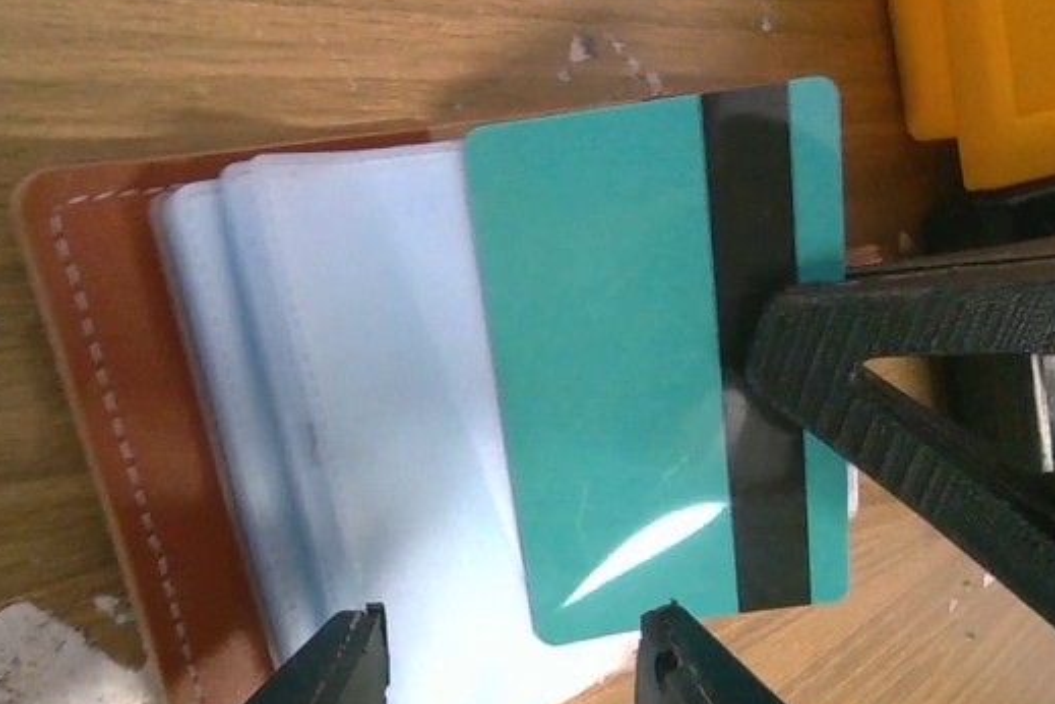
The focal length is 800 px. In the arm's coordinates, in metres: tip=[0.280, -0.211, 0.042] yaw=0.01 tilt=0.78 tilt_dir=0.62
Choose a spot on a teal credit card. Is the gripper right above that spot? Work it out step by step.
Teal credit card: at (637, 230)
Going straight down, the gripper lands at: (413, 612)
Gap right in the image ≈ 0.031 m
Gap up in the image ≈ 0.054 m
Image right, in the arm's axes = (cos(yaw), sin(yaw)) = (cos(0.01), sin(0.01)) = (1.000, 0.010)
Image up, in the arm's axes = (-sin(yaw), cos(yaw)) = (-0.010, 1.000)
Move = gap right × image right + gap up × image up = 0.031 × (1.000, 0.010) + 0.054 × (-0.010, 1.000) = (0.030, 0.054) m
New position = tip + move = (0.280, -0.211) + (0.030, 0.054) = (0.310, -0.157) m
Distance to move = √(0.030² + 0.054²) = 0.062 m
Lined up (within 0.02 m)? 0.062 ≥ 0.02, so no
